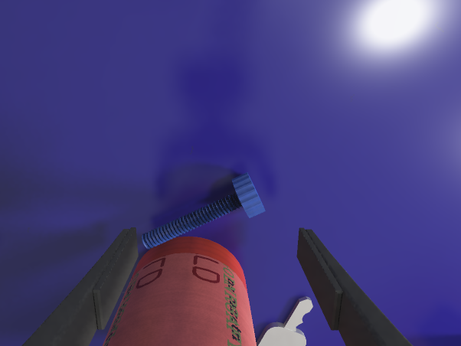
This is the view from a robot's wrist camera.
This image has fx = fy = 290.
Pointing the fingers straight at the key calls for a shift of 39 mm to the right and 69 mm down.
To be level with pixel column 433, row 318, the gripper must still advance 31 mm.
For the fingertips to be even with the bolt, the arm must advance 18 mm.
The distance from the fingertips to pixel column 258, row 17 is 93 mm.
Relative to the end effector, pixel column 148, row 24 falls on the left.
